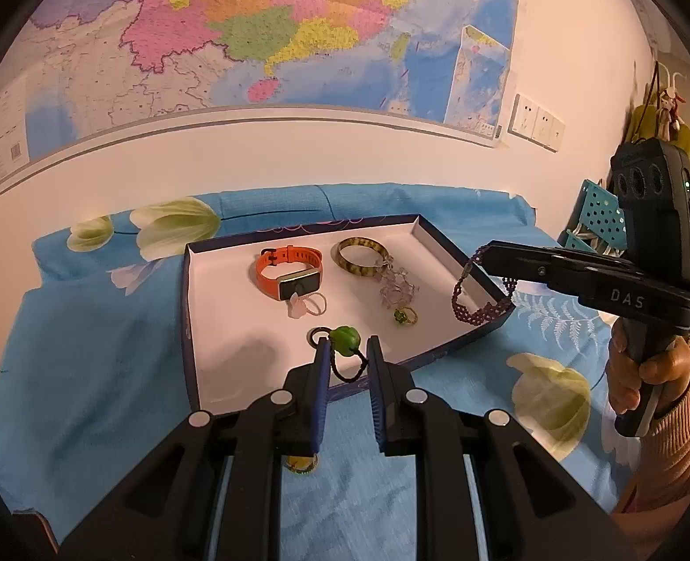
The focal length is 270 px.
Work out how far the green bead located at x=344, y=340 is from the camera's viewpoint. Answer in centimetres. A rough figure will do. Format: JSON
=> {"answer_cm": 12}
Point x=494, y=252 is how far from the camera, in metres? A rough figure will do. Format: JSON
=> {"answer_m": 0.15}
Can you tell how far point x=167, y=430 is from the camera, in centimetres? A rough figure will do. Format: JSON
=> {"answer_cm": 14}
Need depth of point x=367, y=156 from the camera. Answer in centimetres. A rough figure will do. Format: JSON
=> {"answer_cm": 36}
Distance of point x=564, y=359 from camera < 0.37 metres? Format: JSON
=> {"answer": true}
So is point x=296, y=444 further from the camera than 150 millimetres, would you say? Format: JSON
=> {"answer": false}
